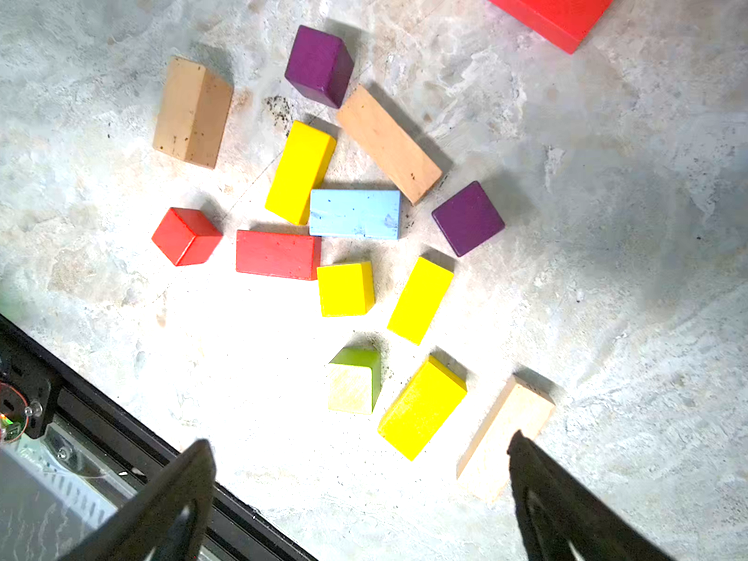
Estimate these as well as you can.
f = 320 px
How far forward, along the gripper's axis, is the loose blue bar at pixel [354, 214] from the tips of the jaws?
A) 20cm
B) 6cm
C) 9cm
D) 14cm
D)
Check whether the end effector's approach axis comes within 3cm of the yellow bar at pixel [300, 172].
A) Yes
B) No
B)
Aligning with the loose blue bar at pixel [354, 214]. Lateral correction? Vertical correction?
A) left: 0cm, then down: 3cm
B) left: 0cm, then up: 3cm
B)
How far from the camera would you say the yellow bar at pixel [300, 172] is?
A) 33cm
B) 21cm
B)
